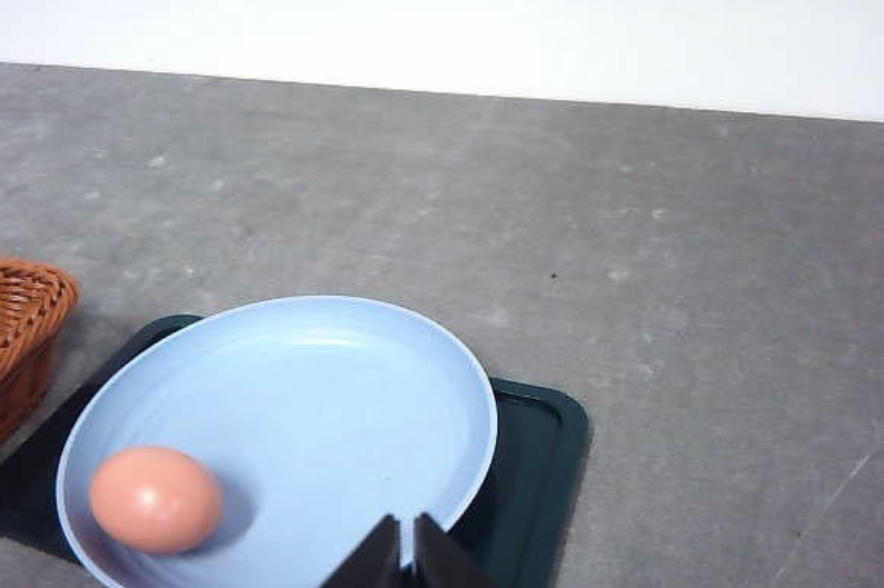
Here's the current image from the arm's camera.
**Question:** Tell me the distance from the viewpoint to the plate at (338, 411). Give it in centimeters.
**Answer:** The depth is 36.1 cm.

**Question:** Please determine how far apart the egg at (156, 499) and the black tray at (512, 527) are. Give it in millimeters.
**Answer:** It comes to 151 mm.

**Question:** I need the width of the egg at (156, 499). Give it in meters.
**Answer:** My estimate is 0.053 m.

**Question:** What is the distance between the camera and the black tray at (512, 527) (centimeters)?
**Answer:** Close to 30.9 cm.

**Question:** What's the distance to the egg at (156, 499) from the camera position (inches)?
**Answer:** Somewhere near 11.0 in.

